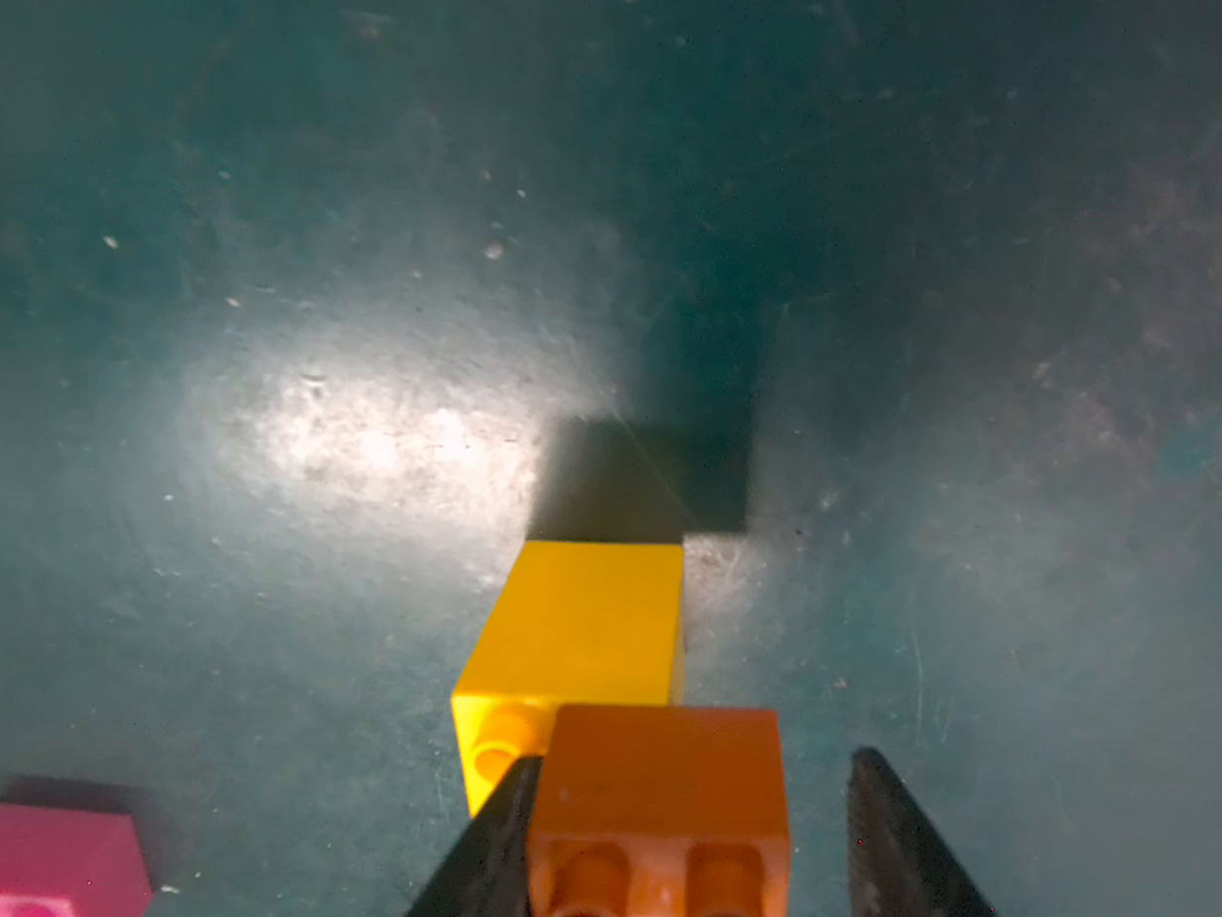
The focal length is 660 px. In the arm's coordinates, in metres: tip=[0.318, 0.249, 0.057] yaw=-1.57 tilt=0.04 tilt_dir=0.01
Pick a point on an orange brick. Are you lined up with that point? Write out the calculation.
Orange brick: pixel (659, 788)
Going straight down, the gripper lands at: (678, 798)
Offset right in the image ≈ -0.002 m
Offset up in the image ≈ 0.018 m
Image right, in the arm's axes = (cos(yaw), sin(yaw)) = (cos(-1.57), sin(-1.57)) = (0.001, -1.000)
Image up, in the arm's axes = (-sin(yaw), cos(yaw)) = (1.000, 0.001)
Move = offset right · image right + offset up · image up = -0.002 · (0.001, -1.000) + 0.018 · (1.000, 0.001) = (0.018, 0.002) m
Goal = tip + move = (0.318, 0.249) + (0.018, 0.002) = (0.336, 0.251) m
Length of the move = √(0.018² + 0.002²) = 0.018 m
Lined up (within 0.02 m)? 0.018 < 0.02, so yes
